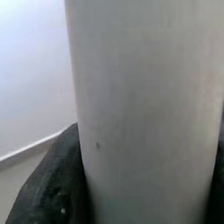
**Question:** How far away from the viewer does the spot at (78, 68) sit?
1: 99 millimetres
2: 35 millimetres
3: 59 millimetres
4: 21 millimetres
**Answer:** 3: 59 millimetres

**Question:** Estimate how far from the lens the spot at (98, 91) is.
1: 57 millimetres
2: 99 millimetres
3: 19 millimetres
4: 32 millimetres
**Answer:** 1: 57 millimetres

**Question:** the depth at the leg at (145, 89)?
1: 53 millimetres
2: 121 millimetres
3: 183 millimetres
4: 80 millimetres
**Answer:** 1: 53 millimetres

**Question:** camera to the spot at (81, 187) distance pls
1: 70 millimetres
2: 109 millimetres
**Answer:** 1: 70 millimetres

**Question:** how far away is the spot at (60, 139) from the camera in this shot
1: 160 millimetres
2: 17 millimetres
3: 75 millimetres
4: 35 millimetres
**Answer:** 3: 75 millimetres

